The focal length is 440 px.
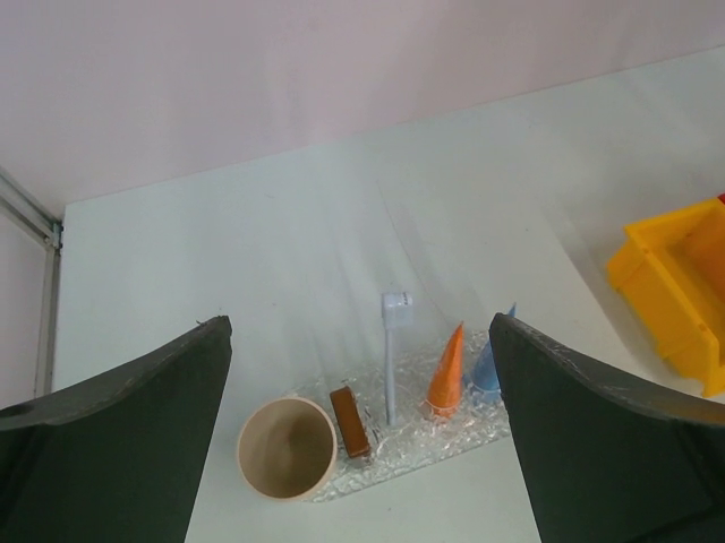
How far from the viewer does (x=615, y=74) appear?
70.9cm

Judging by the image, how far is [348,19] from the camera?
0.506m

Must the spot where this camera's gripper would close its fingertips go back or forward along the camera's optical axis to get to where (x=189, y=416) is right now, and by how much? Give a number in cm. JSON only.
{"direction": "back", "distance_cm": 3.4}

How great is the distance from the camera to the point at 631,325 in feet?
1.626

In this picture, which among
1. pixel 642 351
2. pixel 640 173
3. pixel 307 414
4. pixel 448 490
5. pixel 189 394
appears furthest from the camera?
pixel 640 173

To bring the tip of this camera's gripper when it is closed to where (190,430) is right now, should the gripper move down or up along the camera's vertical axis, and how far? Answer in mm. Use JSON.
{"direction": "down", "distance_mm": 24}

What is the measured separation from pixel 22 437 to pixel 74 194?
2.121 feet

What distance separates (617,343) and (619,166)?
0.887 feet

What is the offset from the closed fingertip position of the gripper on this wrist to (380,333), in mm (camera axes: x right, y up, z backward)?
(18, -48, -353)

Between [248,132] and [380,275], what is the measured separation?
26.6cm

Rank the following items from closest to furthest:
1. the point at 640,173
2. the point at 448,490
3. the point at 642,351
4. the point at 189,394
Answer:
the point at 189,394, the point at 448,490, the point at 642,351, the point at 640,173

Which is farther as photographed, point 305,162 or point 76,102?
point 305,162

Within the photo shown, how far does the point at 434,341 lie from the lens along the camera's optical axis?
0.494 m

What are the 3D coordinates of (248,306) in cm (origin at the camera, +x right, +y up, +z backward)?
(-13.9, -3.7, -52.5)

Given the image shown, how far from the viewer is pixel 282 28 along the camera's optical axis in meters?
0.493

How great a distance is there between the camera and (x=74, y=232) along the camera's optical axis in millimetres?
585

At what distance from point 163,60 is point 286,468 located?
45.0 centimetres

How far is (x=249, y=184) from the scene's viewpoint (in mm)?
620

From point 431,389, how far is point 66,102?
19.70 inches

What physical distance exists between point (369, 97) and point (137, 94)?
289 mm

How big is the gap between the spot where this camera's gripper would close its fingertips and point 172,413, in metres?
0.064

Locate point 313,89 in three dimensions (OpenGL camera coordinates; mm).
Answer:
(-69, 240, -570)

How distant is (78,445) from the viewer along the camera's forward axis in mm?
71

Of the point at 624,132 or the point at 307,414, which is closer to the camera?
the point at 307,414

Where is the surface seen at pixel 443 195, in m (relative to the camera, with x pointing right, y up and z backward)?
(0.104, 0.108, -0.599)

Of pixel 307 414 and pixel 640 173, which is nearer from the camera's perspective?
pixel 307 414

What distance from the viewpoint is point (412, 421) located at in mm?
446
